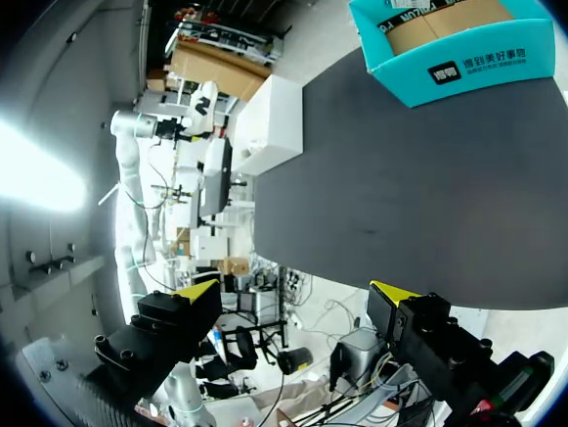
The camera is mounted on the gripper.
spatial distance the surface at (416, 57) to the surface at (232, 239)	4.0 metres
the surface at (256, 285) distance from viewpoint	2.4 metres
nearest to cam (the surface at (232, 239)|the surface at (180, 50))	the surface at (180, 50)
depth to the surface at (449, 175)	0.3 metres
camera proximity the surface at (416, 57) vs the surface at (331, 338)	the surface at (416, 57)
camera-to-surface at (233, 287) distance	2.5 metres
